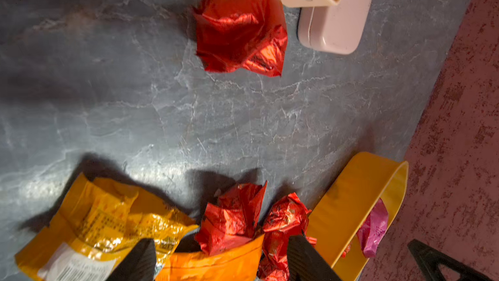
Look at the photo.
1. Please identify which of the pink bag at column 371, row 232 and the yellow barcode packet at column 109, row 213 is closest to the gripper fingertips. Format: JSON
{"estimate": "yellow barcode packet"}
